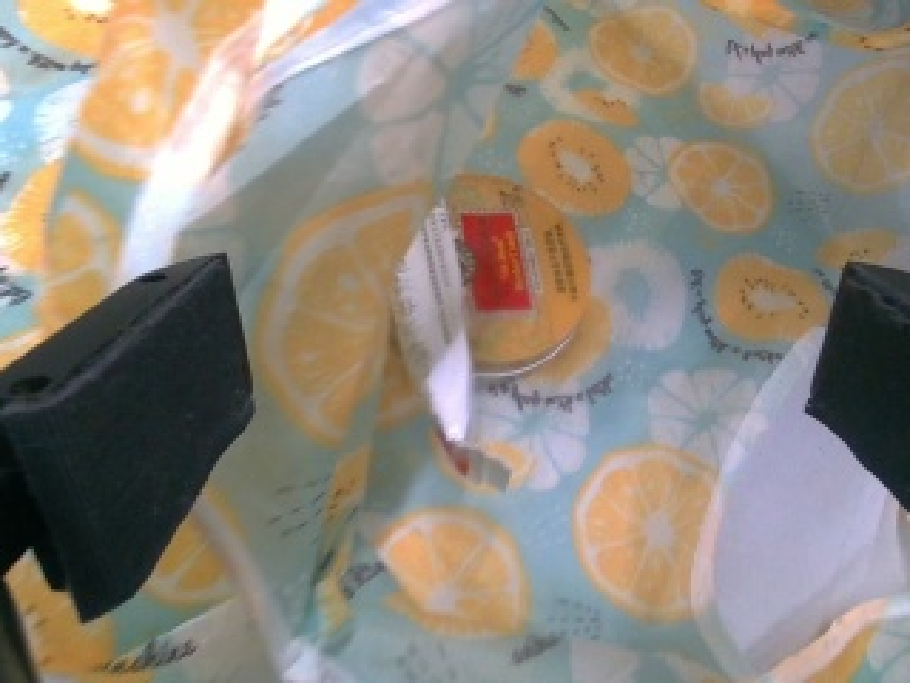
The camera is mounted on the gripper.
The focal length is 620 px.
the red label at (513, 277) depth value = 20 cm
